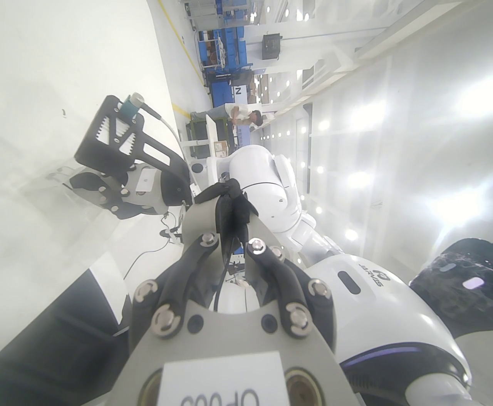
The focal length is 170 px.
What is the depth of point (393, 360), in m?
0.312
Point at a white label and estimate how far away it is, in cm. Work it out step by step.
Pixel: (250, 380)
Edge pixels: (162, 378), (284, 378)
Apparent span = 284 - 162 = 122 px
Actual span: about 3.4 cm
Distance = focal length * actual span / apparent span = 170 * 3.4 / 122 = 4.7 cm
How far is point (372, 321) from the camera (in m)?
0.345
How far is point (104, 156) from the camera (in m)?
0.135
